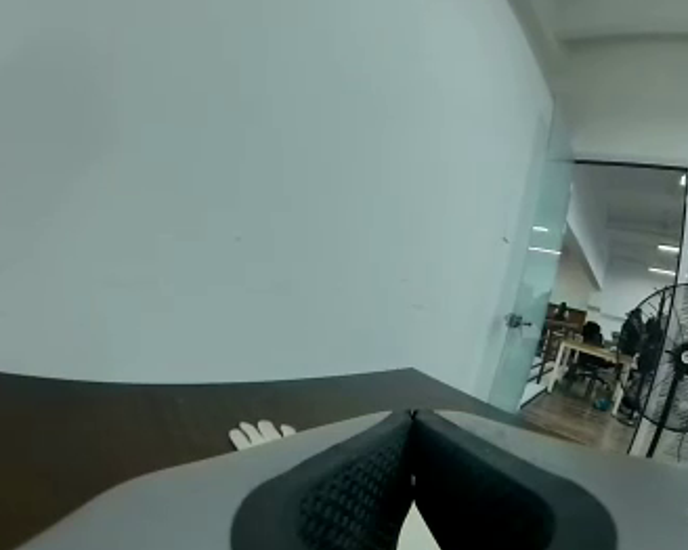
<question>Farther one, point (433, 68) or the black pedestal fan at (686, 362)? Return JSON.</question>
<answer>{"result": "black pedestal fan at (686, 362)"}</answer>
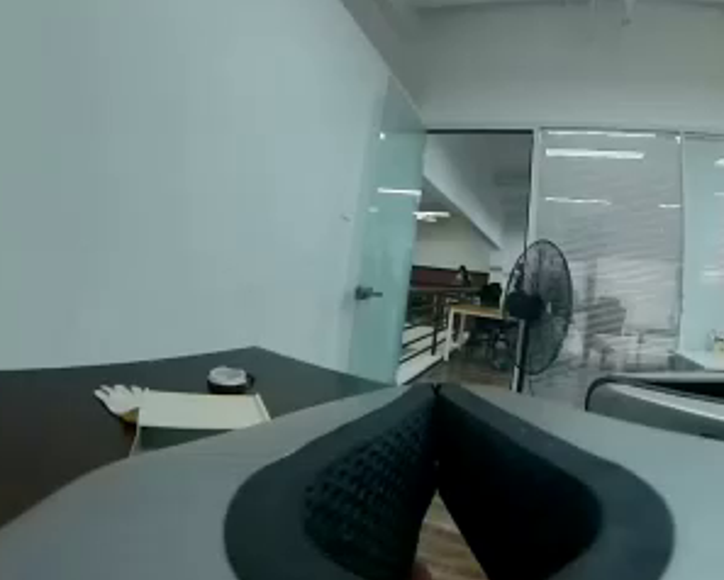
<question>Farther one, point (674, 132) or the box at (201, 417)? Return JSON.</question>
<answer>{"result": "point (674, 132)"}</answer>
